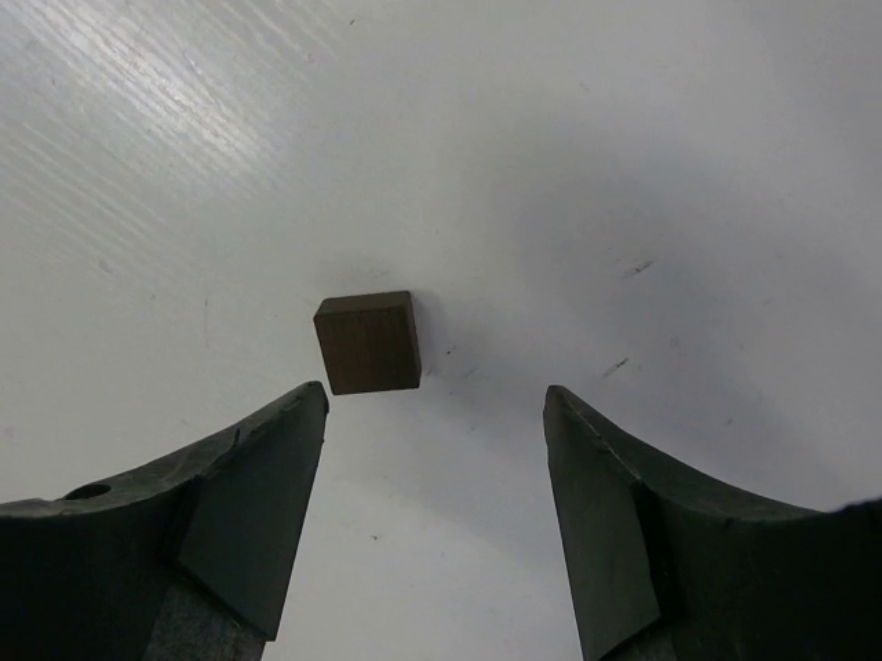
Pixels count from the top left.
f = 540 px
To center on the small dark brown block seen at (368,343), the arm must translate left.
